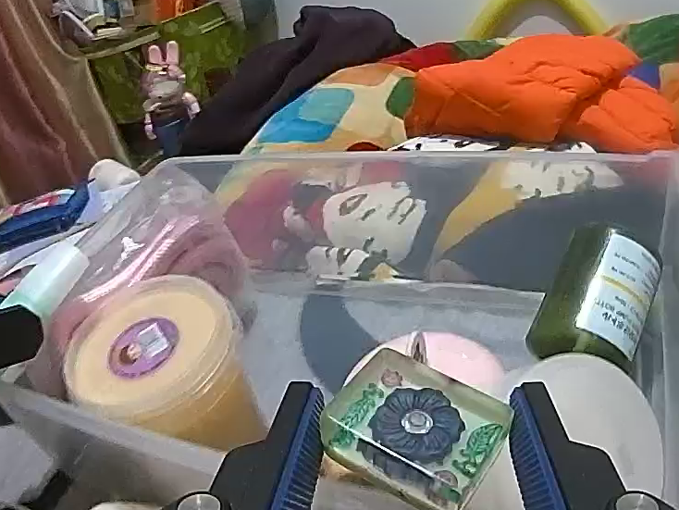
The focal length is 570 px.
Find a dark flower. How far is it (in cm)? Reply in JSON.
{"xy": [417, 431], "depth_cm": 11.6}
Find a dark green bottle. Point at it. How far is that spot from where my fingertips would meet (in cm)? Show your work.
Where the fingertips would meet: pixel (414, 416), depth ~ 12.9 cm
Dark green bottle: pixel (599, 292), depth ~ 19.4 cm
Ahead = object depth - fingertip depth = 19.4 - 12.9 = 6.5 cm
Right of the fingertips ~ 6.6 cm
Down from the fingertips ~ -2.4 cm
Distance = sqrt(ahead**2 + right**2 + down**2) = sqrt(6.5**2 + 6.6**2 + (-2.4)**2) = 9.6 cm
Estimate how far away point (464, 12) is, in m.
1.66
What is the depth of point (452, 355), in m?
0.19
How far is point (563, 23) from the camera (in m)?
1.57
